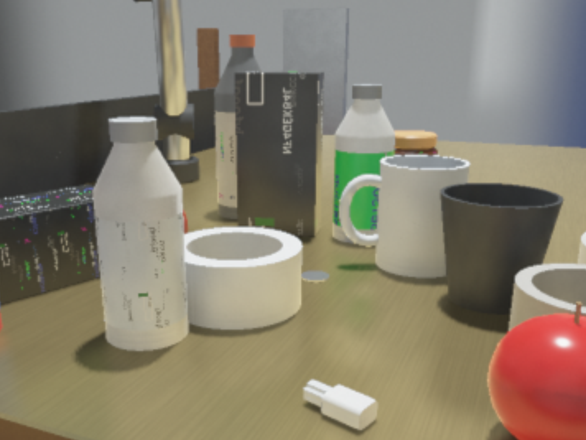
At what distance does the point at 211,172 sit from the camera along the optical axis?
3.429 feet

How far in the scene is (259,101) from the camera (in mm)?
650

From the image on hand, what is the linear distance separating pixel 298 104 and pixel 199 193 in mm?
290

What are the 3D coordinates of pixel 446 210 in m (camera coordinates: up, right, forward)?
(0.007, 0.117, 0.480)

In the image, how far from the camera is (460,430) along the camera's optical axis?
327 millimetres

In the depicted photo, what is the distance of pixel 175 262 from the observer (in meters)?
0.411

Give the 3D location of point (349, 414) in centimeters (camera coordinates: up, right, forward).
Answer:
(-10.3, 3.0, 32.5)

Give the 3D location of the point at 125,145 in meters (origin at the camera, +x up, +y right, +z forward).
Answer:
(0.047, -0.106, 0.393)

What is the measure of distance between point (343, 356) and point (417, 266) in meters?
0.173

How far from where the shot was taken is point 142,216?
38.9 centimetres

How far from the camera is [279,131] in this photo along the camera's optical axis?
65.4 cm

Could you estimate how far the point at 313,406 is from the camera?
34.8 centimetres

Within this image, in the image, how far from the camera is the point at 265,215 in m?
0.680

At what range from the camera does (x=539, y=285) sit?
17.06 inches
